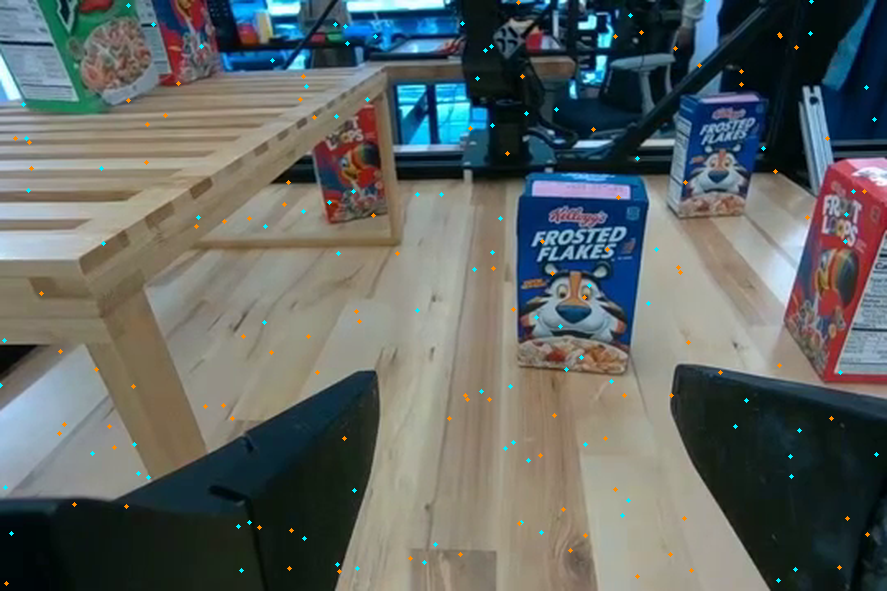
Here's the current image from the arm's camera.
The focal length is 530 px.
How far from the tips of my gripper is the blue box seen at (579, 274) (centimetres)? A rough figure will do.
Looks like 23 centimetres.
